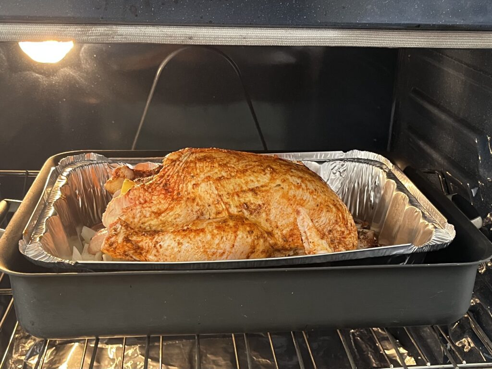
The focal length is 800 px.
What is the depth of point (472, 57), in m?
0.759
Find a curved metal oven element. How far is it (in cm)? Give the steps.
Pixel: (228, 62)
Edges: (151, 87), (248, 93)
Size in pixels = √((248 − 151)² + (93 − 87)²) = 97 px
Actual size ≈ 10.7 cm
Depth = focal length × actual size ÷ size in pixels = 800 × 10.7 ÷ 97 = 88.2 cm
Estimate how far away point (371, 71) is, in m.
0.898
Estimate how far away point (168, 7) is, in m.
0.587
